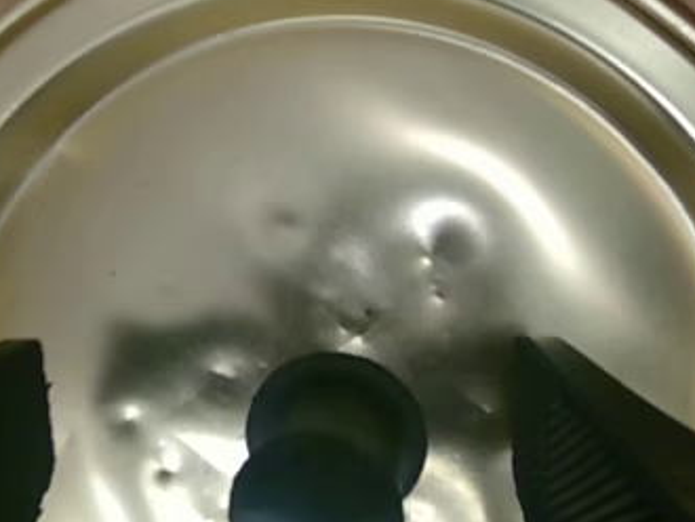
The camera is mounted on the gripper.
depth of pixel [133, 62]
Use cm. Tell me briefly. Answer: Pixel [133, 62] sits 12.9cm from the camera.
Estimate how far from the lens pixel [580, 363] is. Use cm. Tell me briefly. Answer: Seen from the camera, pixel [580, 363] lies at a depth of 10.6cm.
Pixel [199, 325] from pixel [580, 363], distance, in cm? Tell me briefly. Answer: Straight-line distance, pixel [199, 325] to pixel [580, 363]: 6.0cm.
